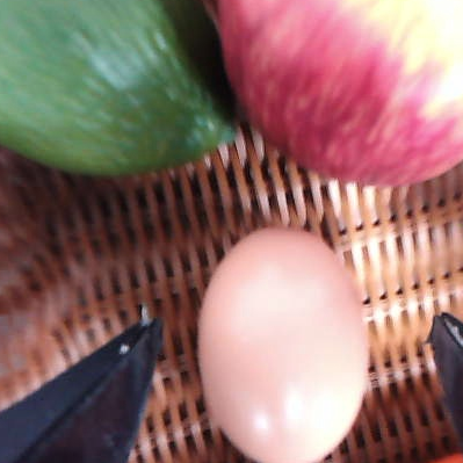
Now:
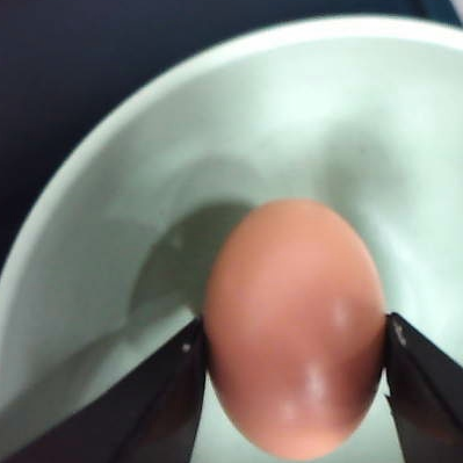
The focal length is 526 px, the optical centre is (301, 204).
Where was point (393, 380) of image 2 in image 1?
on the gripper
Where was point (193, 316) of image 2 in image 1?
on the gripper
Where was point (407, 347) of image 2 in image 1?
on the gripper
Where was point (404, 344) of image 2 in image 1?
on the gripper
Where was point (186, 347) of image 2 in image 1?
on the gripper
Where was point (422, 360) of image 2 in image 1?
on the gripper
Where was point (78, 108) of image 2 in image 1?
out of view
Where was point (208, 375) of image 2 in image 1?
on the gripper
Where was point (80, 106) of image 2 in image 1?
out of view
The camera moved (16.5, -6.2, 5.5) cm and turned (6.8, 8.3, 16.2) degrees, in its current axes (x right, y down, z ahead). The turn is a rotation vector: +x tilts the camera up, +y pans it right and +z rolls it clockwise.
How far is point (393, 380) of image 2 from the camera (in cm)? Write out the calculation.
Match in image 1: it moves with the camera, so can't triangulate
Depth ≈ 11.1 cm
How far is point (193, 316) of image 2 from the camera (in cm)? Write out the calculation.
Match in image 1: it moves with the camera, so can't triangulate
Depth ≈ 14.3 cm
